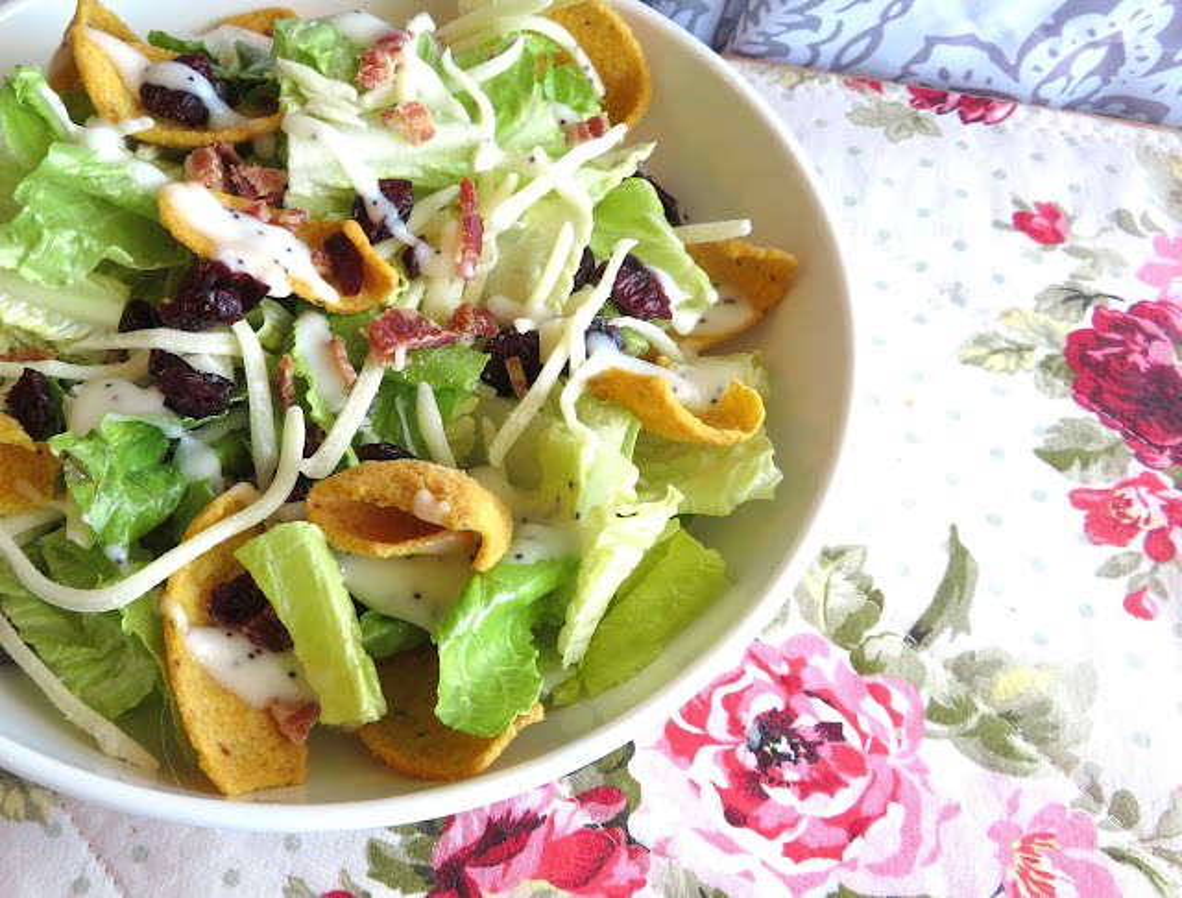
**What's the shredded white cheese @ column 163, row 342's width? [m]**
0.004 metres.

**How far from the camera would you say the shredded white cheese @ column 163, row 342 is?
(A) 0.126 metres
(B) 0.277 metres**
B

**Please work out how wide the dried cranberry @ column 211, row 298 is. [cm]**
1.1 centimetres.

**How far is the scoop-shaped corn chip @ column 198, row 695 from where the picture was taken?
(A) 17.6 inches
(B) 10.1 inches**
B

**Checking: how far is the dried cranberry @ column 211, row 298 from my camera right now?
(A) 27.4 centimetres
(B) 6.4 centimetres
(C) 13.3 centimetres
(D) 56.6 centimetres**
A

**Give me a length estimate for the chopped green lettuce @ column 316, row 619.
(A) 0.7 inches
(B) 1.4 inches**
B

